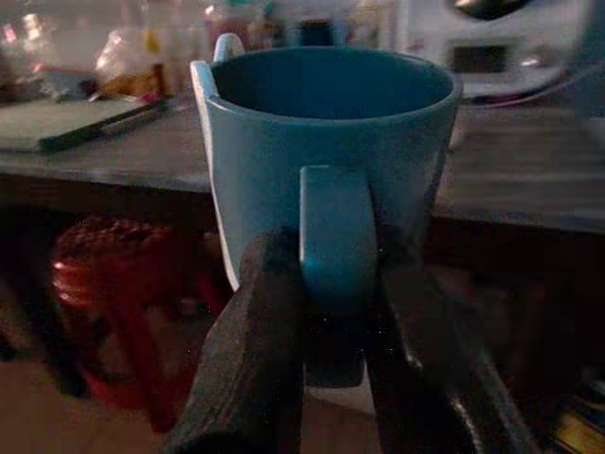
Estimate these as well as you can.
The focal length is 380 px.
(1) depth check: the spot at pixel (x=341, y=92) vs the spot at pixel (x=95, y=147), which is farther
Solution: The spot at pixel (x=95, y=147)
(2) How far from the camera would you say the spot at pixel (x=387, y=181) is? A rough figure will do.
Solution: 93 mm
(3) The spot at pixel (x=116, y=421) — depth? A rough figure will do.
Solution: 939 mm
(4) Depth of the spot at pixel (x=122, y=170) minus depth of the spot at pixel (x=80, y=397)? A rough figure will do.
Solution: -501 mm
